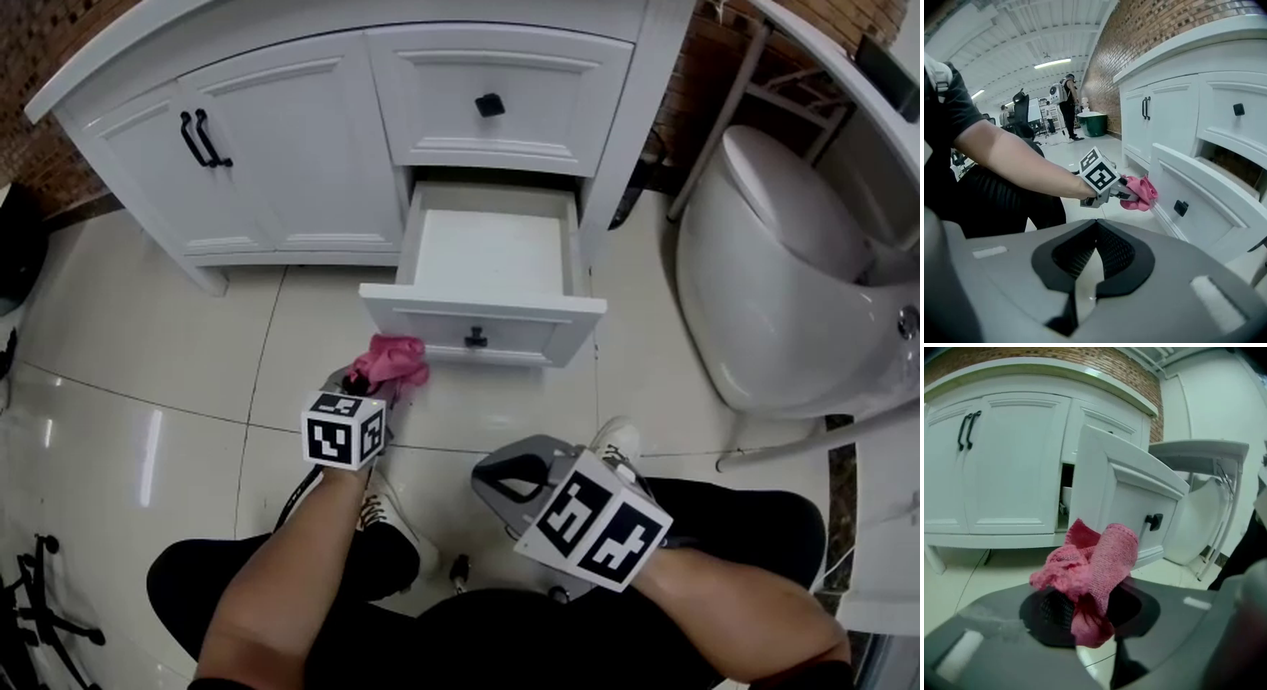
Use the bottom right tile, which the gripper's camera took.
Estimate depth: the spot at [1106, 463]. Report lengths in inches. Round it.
4 inches.
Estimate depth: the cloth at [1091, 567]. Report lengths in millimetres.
66 millimetres.
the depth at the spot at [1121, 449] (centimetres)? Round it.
10 centimetres.
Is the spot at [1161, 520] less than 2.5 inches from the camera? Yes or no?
No.
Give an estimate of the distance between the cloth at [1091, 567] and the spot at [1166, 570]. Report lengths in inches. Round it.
26 inches.
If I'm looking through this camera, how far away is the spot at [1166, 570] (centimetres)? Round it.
49 centimetres.
